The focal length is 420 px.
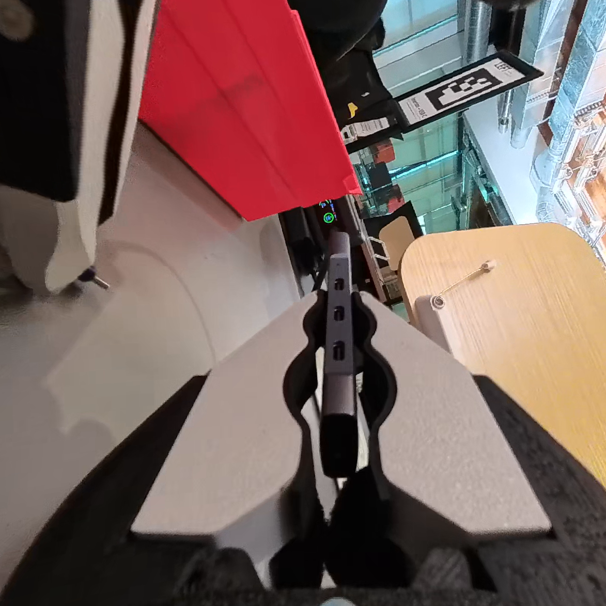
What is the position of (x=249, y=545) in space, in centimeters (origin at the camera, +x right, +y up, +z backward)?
(-0.8, -4.0, -6.5)

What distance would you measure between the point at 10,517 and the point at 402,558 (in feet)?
0.319

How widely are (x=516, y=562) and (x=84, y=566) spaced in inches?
2.42

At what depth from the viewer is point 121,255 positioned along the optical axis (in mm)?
194

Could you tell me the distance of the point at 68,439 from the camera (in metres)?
0.132

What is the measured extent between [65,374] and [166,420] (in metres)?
0.074

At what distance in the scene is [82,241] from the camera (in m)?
0.118

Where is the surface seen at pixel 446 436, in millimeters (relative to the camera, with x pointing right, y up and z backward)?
(28, -26, -75)

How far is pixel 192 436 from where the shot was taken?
3.16 inches

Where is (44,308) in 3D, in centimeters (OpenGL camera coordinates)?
(-8.2, -0.4, -14.5)

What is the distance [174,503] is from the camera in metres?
0.067

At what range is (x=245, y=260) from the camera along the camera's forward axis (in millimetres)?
350

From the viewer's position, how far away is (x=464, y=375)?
9.0cm

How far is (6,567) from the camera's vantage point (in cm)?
10.2

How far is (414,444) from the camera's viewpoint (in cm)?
7.4
